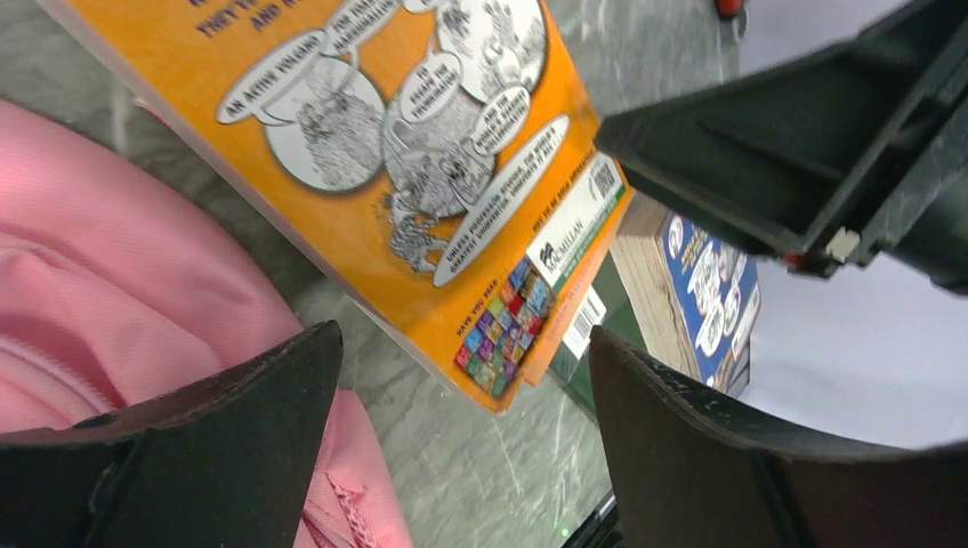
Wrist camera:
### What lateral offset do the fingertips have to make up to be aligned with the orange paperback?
Left by 2.2 centimeters.

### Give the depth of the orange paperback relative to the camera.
14.7 centimeters.

